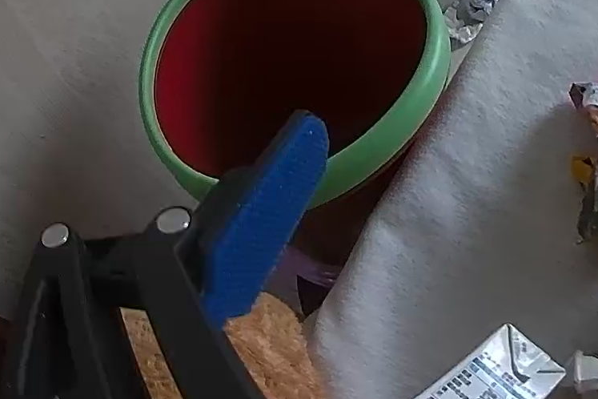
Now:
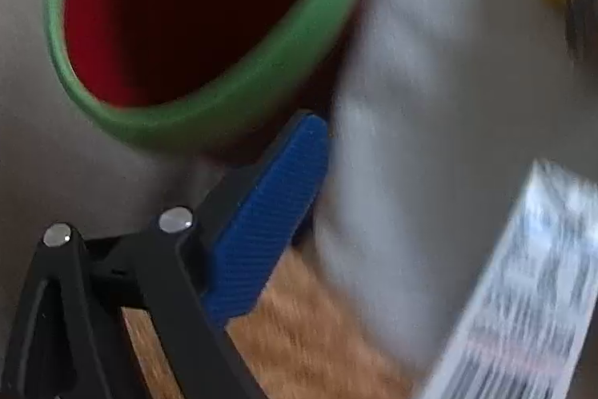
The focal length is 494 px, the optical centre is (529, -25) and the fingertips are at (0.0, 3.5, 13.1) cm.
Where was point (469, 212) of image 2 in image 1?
[451, 343]
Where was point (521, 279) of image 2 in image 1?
out of view
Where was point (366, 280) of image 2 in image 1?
[347, 361]
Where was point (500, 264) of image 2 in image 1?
[442, 387]
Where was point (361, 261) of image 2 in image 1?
[348, 346]
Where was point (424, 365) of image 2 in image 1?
out of view
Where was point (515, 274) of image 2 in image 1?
[451, 397]
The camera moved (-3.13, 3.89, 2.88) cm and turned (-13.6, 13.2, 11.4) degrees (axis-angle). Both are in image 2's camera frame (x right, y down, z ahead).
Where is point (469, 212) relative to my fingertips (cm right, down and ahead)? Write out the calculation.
Match in image 1: (451, 343)
Lens distortion: too large to triangulate
Depth by eye: about 20.5 cm
Right of the camera: about -2.7 cm
Down from the camera: about 10.8 cm
From the fingertips = (right, down, depth) - fingertips = (-2.7, 10.8, 20.5) - (0.0, 3.5, 13.1) = (-2.7, 7.3, 7.4) cm
Would the fingertips close on that exact spot? no
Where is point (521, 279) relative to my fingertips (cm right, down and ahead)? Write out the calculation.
Match in image 1: out of view, so can't triangulate
Depth by eye: about 14.4 cm
Right of the camera: about -0.3 cm
Down from the camera: about 10.3 cm
From the fingertips = (right, down, depth) - fingertips = (-0.3, 10.3, 14.4) - (0.0, 3.5, 13.1) = (-0.3, 6.8, 1.3) cm
Would the fingertips close on that exact spot? no
